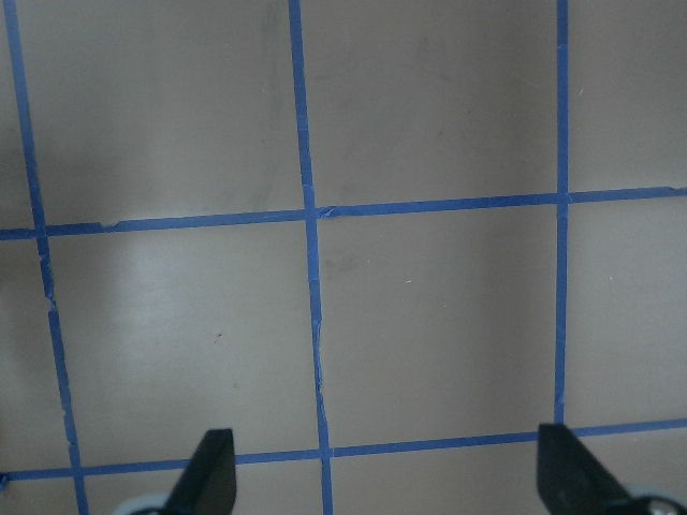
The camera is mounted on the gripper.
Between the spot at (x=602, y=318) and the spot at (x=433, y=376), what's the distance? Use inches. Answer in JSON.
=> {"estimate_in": 6.9}
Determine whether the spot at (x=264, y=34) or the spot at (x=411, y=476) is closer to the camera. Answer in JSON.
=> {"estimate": "spot at (x=264, y=34)"}
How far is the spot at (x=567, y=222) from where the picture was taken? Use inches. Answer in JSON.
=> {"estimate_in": 18.5}
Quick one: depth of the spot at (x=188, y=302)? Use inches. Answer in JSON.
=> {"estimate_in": 18.3}
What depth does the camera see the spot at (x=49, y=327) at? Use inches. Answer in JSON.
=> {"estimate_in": 18.2}
